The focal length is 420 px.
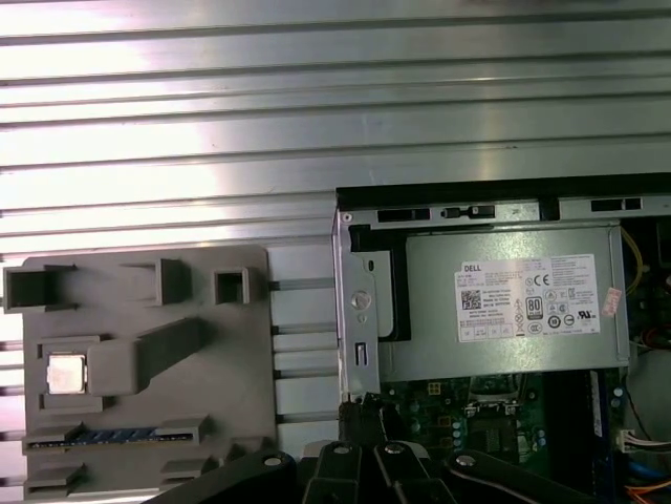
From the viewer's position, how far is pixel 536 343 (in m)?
0.221

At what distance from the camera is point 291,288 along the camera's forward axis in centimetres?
37.8

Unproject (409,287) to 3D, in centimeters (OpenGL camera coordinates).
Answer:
(4.0, -1.6, -22.1)

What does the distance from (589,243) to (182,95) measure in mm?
352

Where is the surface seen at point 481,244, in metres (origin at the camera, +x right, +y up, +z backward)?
(0.079, 0.007, -0.222)

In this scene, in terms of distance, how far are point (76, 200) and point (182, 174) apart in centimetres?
10.1

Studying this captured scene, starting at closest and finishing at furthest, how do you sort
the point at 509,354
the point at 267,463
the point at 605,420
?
the point at 267,463 < the point at 509,354 < the point at 605,420

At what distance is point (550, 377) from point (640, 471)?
9.5 cm

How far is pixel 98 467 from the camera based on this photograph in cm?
36.1

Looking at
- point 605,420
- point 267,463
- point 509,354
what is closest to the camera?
point 267,463

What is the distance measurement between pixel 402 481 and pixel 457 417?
0.292 meters

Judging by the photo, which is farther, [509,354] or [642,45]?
[642,45]

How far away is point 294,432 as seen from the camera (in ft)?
1.222

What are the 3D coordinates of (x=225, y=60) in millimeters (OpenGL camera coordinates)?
(-101, 184, -384)

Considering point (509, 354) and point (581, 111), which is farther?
point (581, 111)

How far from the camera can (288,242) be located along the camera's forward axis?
38.0cm

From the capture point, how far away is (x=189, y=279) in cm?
37.1

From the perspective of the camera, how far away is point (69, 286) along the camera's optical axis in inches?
14.51

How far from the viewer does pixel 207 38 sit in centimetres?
38.5

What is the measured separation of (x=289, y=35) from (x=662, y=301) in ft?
1.297

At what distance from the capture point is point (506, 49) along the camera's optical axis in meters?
0.389

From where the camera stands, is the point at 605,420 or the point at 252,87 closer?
the point at 605,420

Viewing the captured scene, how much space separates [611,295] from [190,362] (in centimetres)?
32.2
